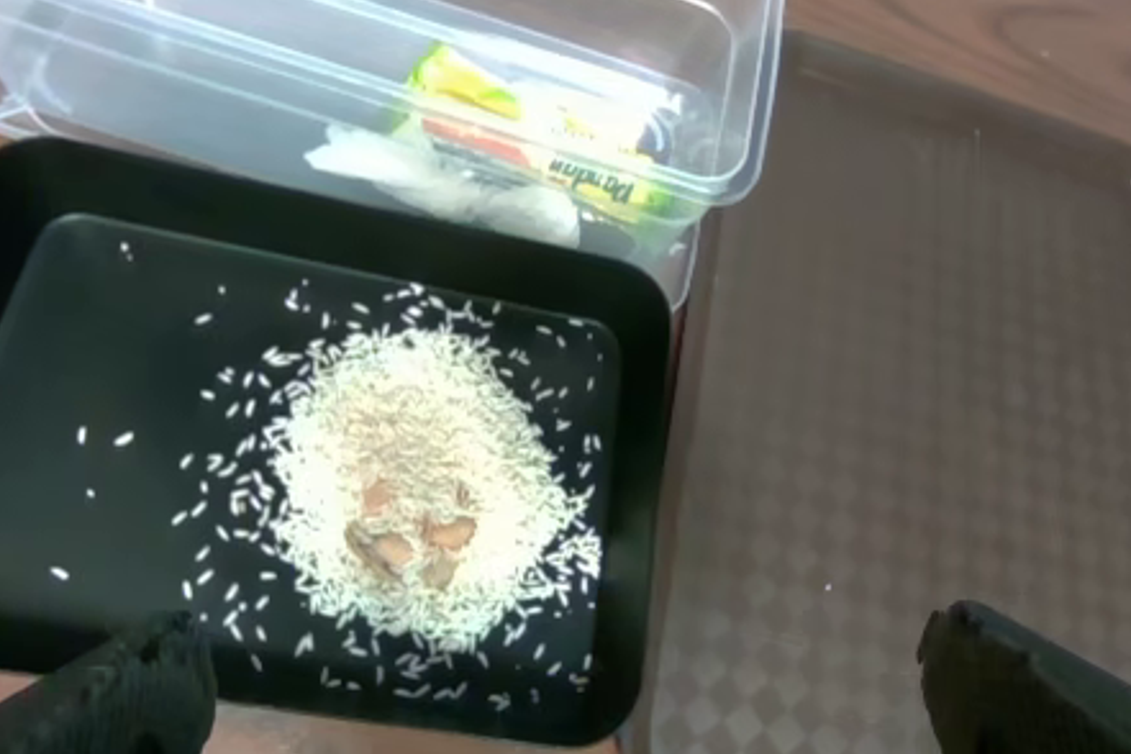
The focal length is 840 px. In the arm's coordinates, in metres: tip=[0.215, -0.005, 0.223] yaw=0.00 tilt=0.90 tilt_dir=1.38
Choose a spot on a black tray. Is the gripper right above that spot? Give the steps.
Black tray: pixel (103, 242)
Where the gripper would land: (413, 702)
Error right in the image ≈ -0.140 m
Error up in the image ≈ 0.174 m
Image right, in the arm's axes = (cos(yaw), sin(yaw)) = (cos(0.00), sin(0.00)) = (1.000, 0.000)
Image up, in the arm's axes = (-sin(yaw), cos(yaw)) = (0.000, 1.000)
Move = error right * image right + error up * image up = -0.140 * (1.000, 0.000) + 0.174 * (0.000, 1.000) = (-0.140, 0.174) m
Target = tip + move = (0.215, -0.005) + (-0.140, 0.174) = (0.075, 0.169) m
Length of the move = sqrt((-0.140)^2 + 0.174^2) = 0.223 m
Lined up (within 0.02 m)? 0.223 >= 0.02, so no
